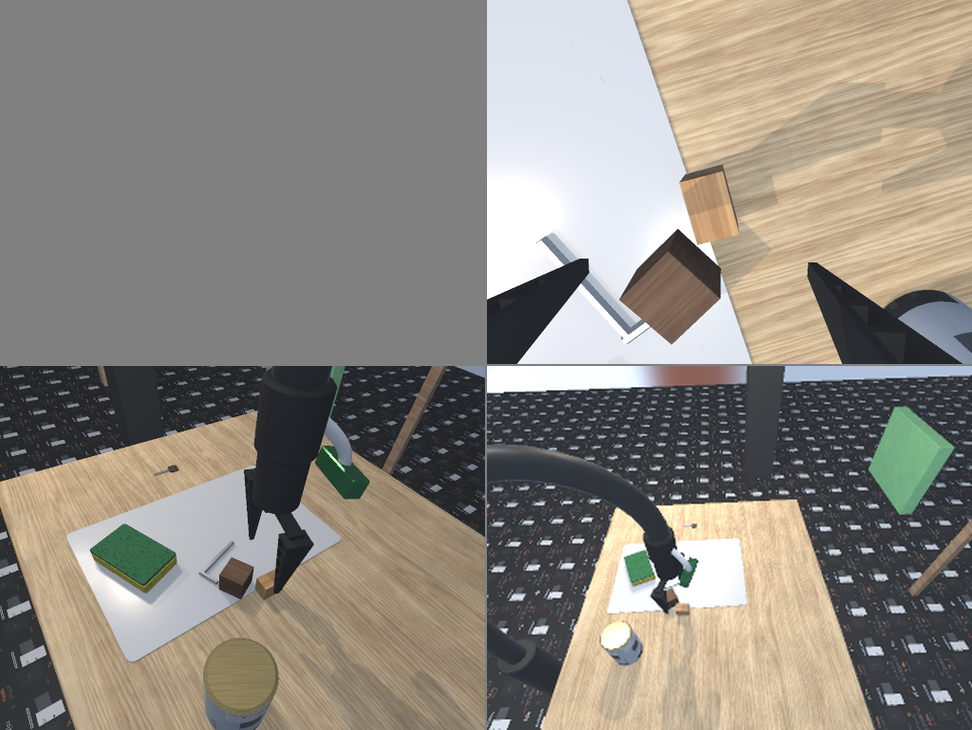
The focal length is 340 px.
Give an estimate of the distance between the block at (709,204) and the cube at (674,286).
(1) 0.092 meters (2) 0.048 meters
2
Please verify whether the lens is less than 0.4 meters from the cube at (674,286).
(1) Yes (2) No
1
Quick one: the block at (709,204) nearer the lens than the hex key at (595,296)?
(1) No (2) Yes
2
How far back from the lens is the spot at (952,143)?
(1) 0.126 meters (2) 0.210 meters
2
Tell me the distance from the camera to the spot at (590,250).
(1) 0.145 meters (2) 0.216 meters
2
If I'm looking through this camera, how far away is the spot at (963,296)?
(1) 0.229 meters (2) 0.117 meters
1
